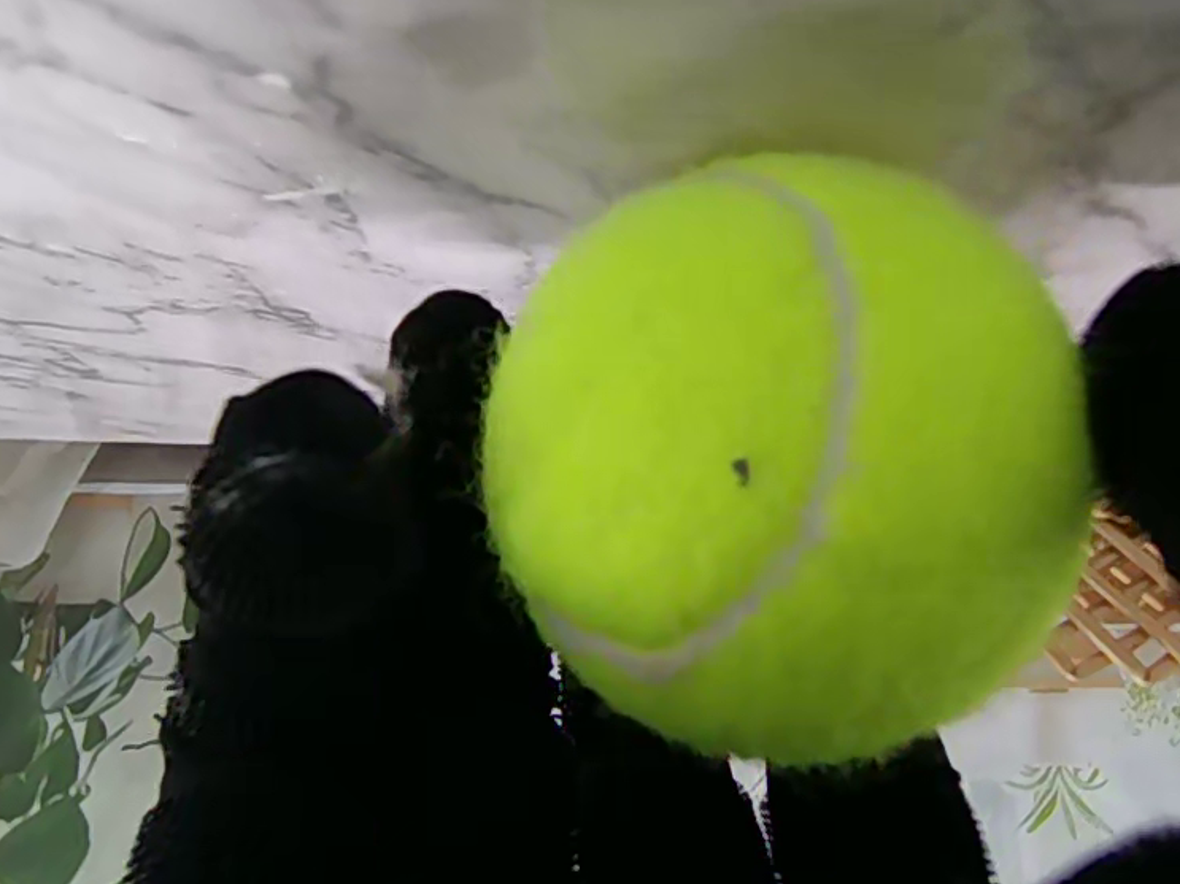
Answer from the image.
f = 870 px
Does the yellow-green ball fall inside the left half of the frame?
no
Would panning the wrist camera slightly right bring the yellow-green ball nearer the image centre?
yes
